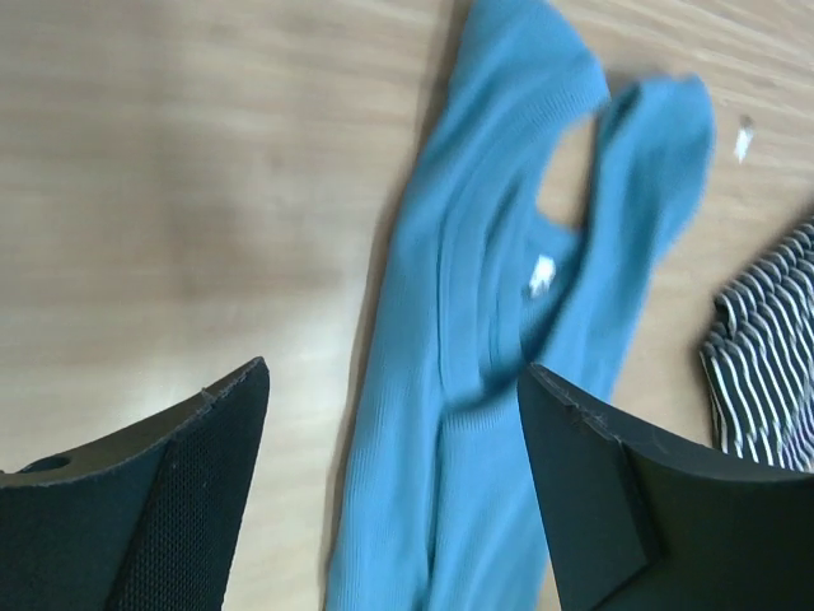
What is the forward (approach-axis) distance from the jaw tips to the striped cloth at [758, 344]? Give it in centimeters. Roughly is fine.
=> approximately 11cm
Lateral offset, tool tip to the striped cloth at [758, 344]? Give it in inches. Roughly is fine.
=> 9in to the right
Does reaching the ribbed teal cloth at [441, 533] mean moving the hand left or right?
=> right
